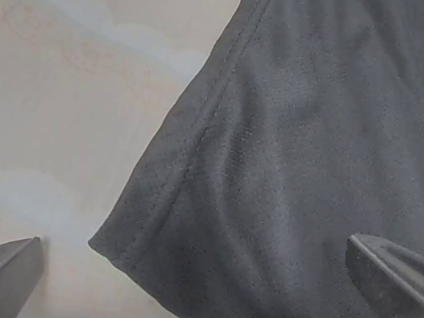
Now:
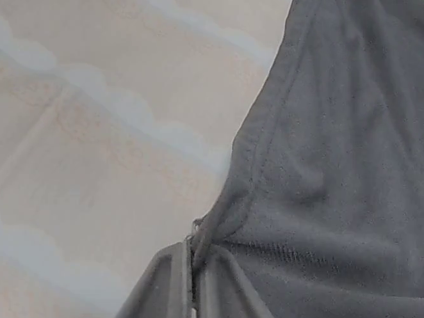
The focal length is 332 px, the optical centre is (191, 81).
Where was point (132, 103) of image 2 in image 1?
[89, 5]
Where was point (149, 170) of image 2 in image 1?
[106, 72]
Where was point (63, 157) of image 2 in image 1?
[8, 56]
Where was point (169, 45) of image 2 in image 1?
out of view
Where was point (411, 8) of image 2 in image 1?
out of view
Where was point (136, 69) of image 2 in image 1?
out of view
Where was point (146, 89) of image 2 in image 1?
out of view
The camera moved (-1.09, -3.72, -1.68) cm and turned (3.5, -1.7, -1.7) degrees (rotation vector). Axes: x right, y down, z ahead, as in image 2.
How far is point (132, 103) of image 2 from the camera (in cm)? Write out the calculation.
Match in image 1: (89, 5)
Lens distortion: too large to triangulate
Depth ≈ 16.1 cm
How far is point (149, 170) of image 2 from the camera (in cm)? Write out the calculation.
Match in image 1: (106, 72)
Lens distortion: small
Corrected for the turn = (106, 72) rotated by (-3.5, 1.7, 1.7) degrees = (116, 90)
Disparity in y = 90 - 170 = -80 px
Pixels from centre = 90 - 81 = 9 px
Depth = (focal length × move down - pixels from centre × move ahead) / disparity = (332 × (-3.72) - 9 × (-1.68)) / (-80) = (-1235.04 - (-15.12)) / (-80) = -1219.92 / (-80) = 15.2 cm
